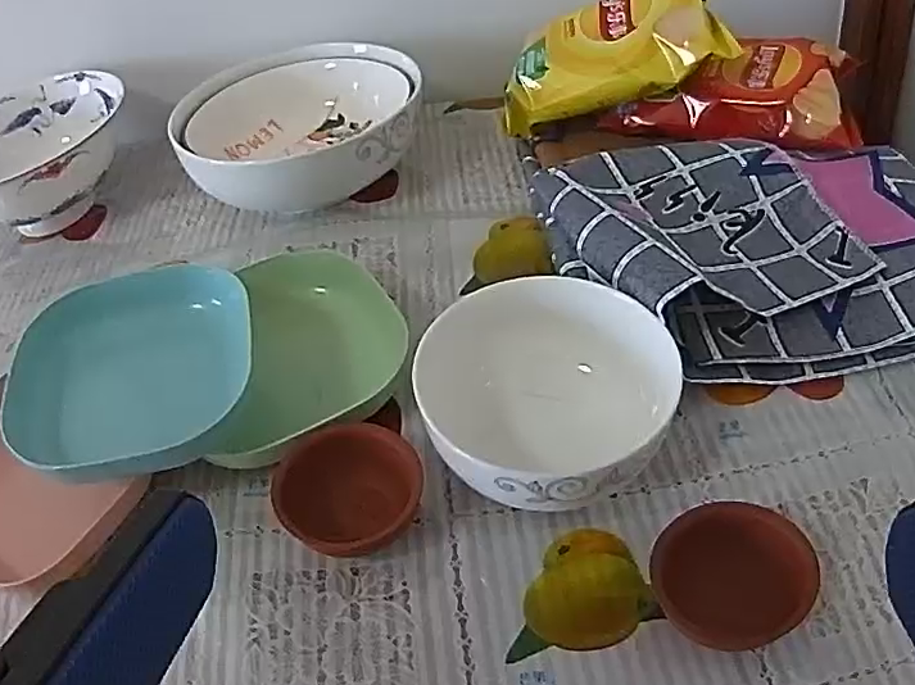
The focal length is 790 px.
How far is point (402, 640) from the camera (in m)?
0.31
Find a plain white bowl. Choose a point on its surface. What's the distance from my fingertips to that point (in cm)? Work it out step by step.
Where the fingertips would meet: pixel (560, 494), depth ≈ 12.9 cm
Plain white bowl: pixel (547, 381), depth ≈ 39.5 cm
Forward = object depth - fingertip depth = 39.5 - 12.9 = 26.6 cm
Right of the fingertips ≈ -0.4 cm
Down from the fingertips ≈ 1.6 cm
Distance = √(forward² + right² + down²) = √(26.6² + (-0.4)² + 1.6²) = 26.7 cm
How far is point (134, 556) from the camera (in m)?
0.09
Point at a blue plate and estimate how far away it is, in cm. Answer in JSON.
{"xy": [126, 370], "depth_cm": 39.0}
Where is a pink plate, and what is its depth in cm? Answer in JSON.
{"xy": [12, 525], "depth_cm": 33.8}
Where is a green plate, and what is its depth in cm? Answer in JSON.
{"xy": [326, 329], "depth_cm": 45.9}
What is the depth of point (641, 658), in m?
0.30
